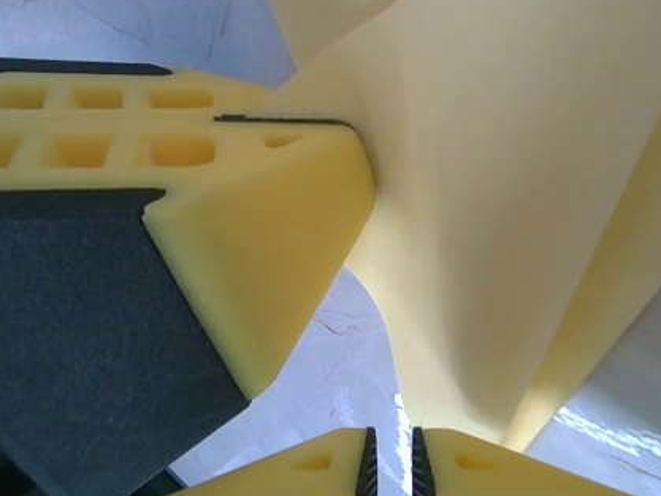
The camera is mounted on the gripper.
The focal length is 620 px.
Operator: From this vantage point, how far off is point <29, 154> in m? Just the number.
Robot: 0.080
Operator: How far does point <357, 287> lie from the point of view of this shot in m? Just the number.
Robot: 0.131
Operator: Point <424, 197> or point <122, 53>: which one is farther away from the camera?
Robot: point <122, 53>
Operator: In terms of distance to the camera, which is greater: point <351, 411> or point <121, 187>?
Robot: point <351, 411>
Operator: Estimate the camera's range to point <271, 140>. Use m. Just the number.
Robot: 0.092
